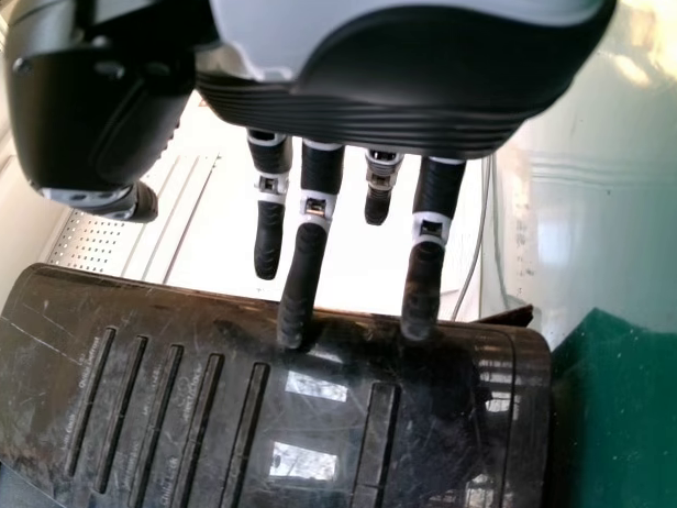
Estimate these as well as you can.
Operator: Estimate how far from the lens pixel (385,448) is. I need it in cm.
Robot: 10.7
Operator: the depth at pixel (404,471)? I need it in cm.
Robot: 10.2
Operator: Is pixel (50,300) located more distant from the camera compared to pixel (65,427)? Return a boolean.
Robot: True
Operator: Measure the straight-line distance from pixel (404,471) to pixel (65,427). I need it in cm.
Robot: 13.0
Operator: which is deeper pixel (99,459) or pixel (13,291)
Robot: pixel (13,291)
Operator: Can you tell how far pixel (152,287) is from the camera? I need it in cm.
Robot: 16.1
